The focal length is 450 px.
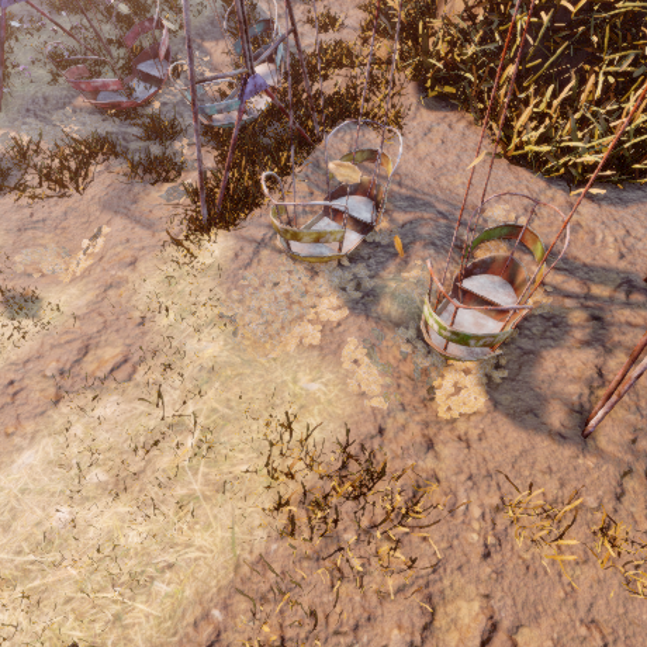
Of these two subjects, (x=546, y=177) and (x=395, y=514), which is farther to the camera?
(x=546, y=177)

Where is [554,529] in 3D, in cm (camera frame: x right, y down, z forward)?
(228, 203, 427)

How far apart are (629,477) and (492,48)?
26.3 feet

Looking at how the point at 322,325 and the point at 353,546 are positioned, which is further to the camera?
the point at 322,325

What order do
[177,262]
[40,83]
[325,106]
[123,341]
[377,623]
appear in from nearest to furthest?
[377,623]
[123,341]
[177,262]
[325,106]
[40,83]

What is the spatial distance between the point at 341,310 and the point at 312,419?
1841 millimetres

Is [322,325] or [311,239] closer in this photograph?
[311,239]

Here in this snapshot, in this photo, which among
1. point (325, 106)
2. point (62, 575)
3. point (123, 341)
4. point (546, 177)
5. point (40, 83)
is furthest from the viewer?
point (40, 83)

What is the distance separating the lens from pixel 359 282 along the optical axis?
686cm

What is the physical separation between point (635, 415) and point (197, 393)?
17.1 ft

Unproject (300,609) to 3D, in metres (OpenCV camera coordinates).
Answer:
(-0.20, 2.64, 4.10)

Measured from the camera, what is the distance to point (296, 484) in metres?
4.79

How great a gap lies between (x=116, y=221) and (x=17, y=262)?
155cm

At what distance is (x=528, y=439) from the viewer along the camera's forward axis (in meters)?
5.09

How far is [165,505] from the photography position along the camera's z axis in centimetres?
473

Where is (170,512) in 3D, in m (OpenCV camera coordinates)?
(-1.56, 1.95, 4.68)

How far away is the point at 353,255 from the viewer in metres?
7.31

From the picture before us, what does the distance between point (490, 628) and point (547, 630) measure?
1.69ft

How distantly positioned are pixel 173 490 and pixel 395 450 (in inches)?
95.3

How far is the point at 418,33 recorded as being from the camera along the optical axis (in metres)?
9.92

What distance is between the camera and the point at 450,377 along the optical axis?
6036 millimetres

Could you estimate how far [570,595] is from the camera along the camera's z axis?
4.03 m

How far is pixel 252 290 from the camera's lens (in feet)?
21.4
